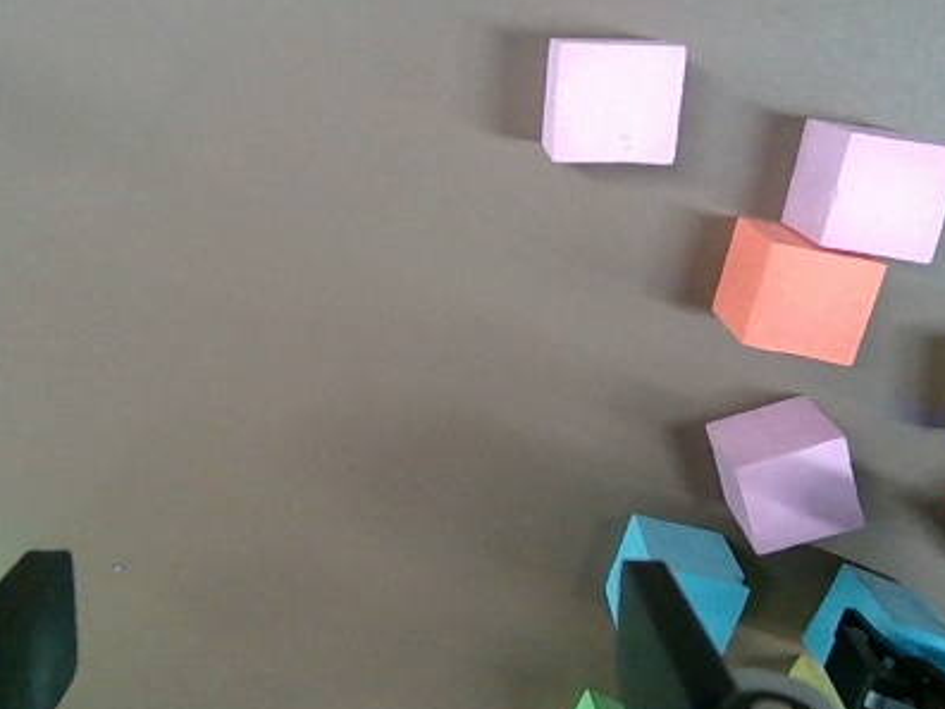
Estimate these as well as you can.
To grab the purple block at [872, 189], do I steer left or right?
right
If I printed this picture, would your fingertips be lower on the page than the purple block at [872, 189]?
yes
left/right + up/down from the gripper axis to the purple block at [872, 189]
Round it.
right by 10 in / up by 3 in
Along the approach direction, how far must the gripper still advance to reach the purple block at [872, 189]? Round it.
13 in
